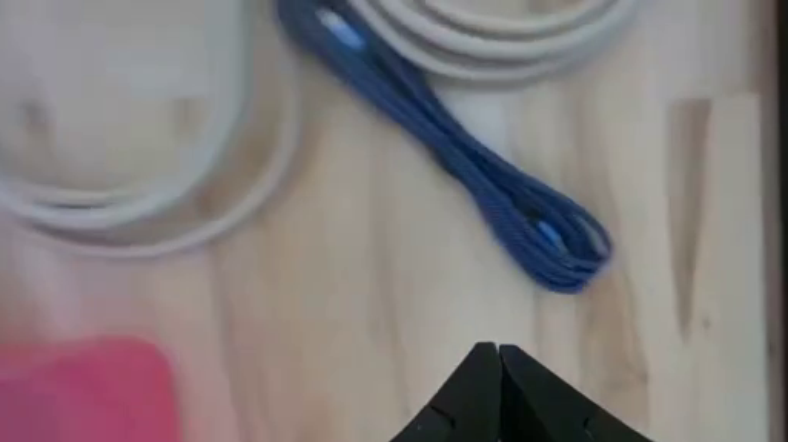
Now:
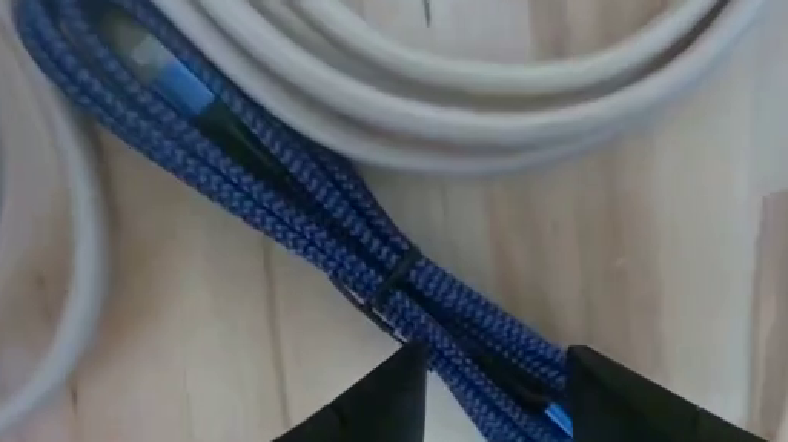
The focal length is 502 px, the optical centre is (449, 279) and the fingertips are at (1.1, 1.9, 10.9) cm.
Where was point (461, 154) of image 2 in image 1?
[488, 65]
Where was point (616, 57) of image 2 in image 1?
[573, 11]
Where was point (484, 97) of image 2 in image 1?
[498, 33]
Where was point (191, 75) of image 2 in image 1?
[352, 30]
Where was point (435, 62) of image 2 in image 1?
[470, 15]
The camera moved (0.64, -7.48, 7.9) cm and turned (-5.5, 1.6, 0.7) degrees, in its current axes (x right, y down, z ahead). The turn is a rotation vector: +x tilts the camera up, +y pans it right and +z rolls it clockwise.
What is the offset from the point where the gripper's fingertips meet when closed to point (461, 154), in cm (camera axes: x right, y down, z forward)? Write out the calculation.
Match in image 1: (488, 65)
Lens distortion: small
Corrected for the turn = (488, 65) rotated by (5.5, -1.6, -0.7) degrees = (472, 5)
Disparity in y = 5 - 154 = -149 px
Pixels from centre = 5 - 279 = -274 px
Depth = (focal length * move down - pixels from centre * move ahead) / disparity = (502 * (-7.48) - (-274) * 7.9) / (-149) = (-3754.96 - (-2164.6)) / (-149) = -1590.36 / (-149) = 10.7 cm
Right of the camera = (x - centre x) * depth / focal length = (461 - 449) * 10.7 / 502 = 0.3 cm
Down from the camera = (y - centre y) * depth / focal length = (154 - 279) * 10.7 / 502 = -2.7 cm
From the fingertips = (right, down, depth) - fingertips = (0.3, -2.7, 10.7) - (1.1, 1.9, 10.9) = (-0.8, -4.6, -0.2) cm
Between the fingers? no
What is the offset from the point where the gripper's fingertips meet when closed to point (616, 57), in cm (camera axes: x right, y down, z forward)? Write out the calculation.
Match in image 1: (573, 11)
Lens distortion: small
Corrected for the turn = (573, 11) rotated by (5.5, -1.6, -0.7) degrees = (561, -54)
Disparity in y = -54 - 57 = -111 px
Pixels from centre = -54 - 279 = -333 px
Depth = (focal length * move down - pixels from centre * move ahead) / disparity = (502 * (-7.48) - (-333) * 7.9) / (-111) = (-3754.96 - (-2630.7)) / (-111) = -1124.26 / (-111) = 10.1 cm
Right of the camera = (x - centre x) * depth / focal length = (616 - 449) * 10.1 / 502 = 3.4 cm
Down from the camera = (y - centre y) * depth / focal length = (57 - 279) * 10.1 / 502 = -4.5 cm
From the fingertips = (right, down, depth) - fingertips = (3.4, -4.5, 10.1) - (1.1, 1.9, 10.9) = (2.3, -6.4, -0.8) cm
Between the fingers? no
